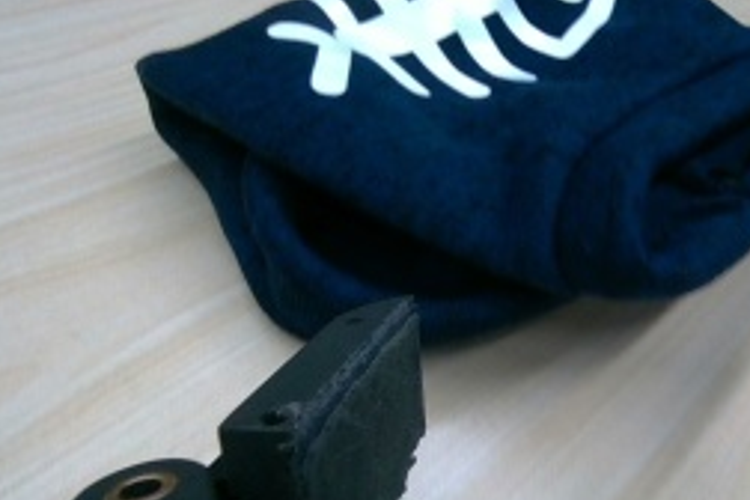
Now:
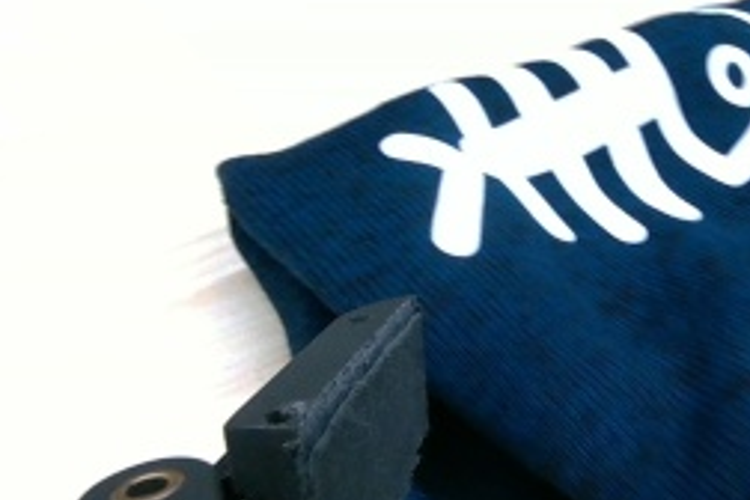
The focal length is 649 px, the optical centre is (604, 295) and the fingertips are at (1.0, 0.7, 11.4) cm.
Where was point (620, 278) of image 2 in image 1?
[466, 117]
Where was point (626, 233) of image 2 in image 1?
[473, 92]
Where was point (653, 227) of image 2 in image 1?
[495, 88]
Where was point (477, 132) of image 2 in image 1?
[347, 26]
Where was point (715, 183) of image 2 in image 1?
[549, 58]
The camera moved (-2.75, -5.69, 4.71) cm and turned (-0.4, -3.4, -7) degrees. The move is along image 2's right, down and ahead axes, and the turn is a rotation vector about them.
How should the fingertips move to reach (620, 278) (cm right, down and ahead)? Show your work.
In image 1: (466, 117)
Lens distortion: small
With the camera's turn undone = (466, 117) rotated by (0.4, 3.4, 7) degrees = (528, 101)
Parallax in y = 101 − 278 = -177 px
Pixels from centre = 101 − 295 = -194 px
Depth = (focal length × move down − pixels from centre × move ahead) / parallax = (649 × (-5.69) − (-194) × 4.71) / (-177) = (-3692.81 − (-913.74)) / (-177) = -2779.07 / (-177) = 15.7 cm
Right of the camera = (x − centre x) × depth / focal length = (620 − 604) × 15.7 / 649 = 0.4 cm
Down from the camera = (y − centre y) × depth / focal length = (278 − 295) × 15.7 / 649 = -0.4 cm
From the fingertips = (right, down, depth) − fingertips = (0.4, -0.4, 15.7) − (1.0, 0.7, 11.4) = (-0.6, -1.1, 4.3) cm
Would the fingertips close on that exact spot? no
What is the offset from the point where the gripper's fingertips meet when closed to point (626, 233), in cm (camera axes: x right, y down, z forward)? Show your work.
In image 1: (473, 92)
Lens distortion: small
With the camera's turn undone = (473, 92) rotated by (0.4, 3.4, 7) degrees = (538, 77)
Parallax in y = 77 − 233 = -156 px
Pixels from centre = 77 − 295 = -218 px
Depth = (focal length × move down − pixels from centre × move ahead) / parallax = (649 × (-5.69) − (-218) × 4.71) / (-156) = (-3692.81 − (-1026.78)) / (-156) = -2666.03 / (-156) = 17.1 cm
Right of the camera = (x − centre x) × depth / focal length = (626 − 604) × 17.1 / 649 = 0.6 cm
Down from the camera = (y − centre y) × depth / focal length = (233 − 295) × 17.1 / 649 = -1.6 cm
From the fingertips = (right, down, depth) − fingertips = (0.6, -1.6, 17.1) − (1.0, 0.7, 11.4) = (-0.4, -2.3, 5.7) cm
Would the fingertips close on that exact spot? no
